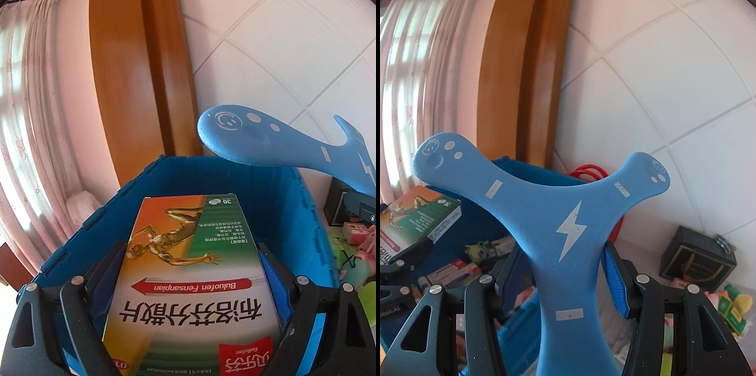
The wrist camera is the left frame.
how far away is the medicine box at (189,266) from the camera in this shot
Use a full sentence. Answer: From the lens, the medicine box at (189,266) is about 0.095m away.
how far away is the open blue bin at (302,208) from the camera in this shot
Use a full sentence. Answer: From the lens, the open blue bin at (302,208) is about 0.270m away.
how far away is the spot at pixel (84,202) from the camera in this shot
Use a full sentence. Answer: From the lens, the spot at pixel (84,202) is about 1.008m away.
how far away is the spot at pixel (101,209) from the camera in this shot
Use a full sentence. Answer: From the lens, the spot at pixel (101,209) is about 0.315m away.
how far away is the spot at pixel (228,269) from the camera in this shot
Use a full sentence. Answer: From the lens, the spot at pixel (228,269) is about 0.092m away.
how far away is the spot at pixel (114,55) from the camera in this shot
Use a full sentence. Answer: From the lens, the spot at pixel (114,55) is about 0.515m away.
